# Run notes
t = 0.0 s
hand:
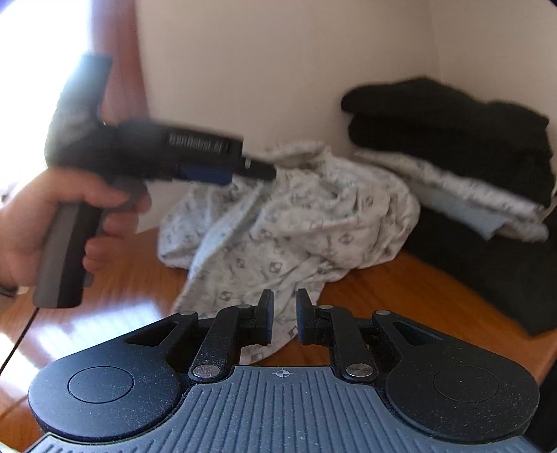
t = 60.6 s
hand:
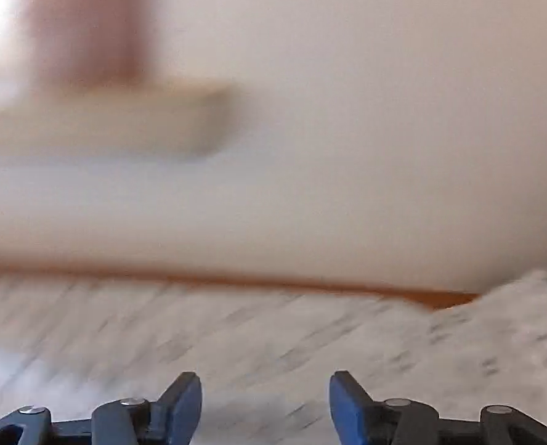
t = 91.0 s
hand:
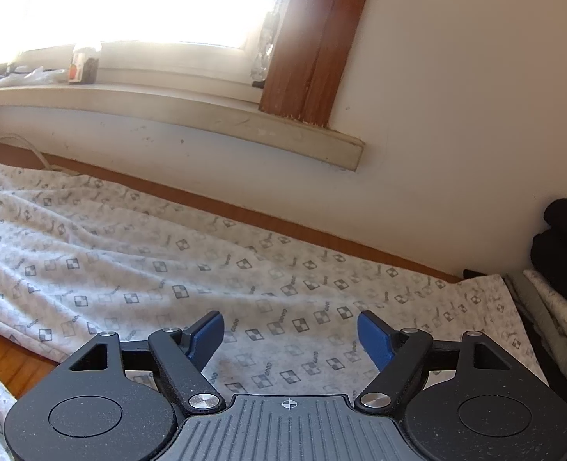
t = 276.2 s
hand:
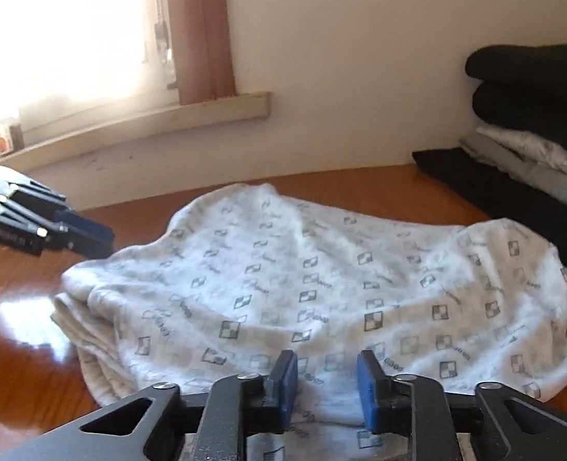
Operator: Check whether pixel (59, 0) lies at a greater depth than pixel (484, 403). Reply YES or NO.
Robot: YES.
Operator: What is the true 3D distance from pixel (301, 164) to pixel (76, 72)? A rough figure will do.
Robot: 371 millimeters.
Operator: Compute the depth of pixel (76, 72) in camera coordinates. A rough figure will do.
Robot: 489 millimeters.
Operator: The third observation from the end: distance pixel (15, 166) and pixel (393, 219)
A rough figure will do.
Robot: 227 millimeters.
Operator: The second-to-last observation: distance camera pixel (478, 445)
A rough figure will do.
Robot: 38 millimeters.
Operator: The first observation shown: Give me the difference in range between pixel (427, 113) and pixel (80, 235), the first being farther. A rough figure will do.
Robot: 115 millimeters.
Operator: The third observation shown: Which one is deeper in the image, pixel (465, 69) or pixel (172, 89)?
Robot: Pixel (172, 89).
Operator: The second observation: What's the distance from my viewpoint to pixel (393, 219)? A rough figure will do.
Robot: 262 millimeters.
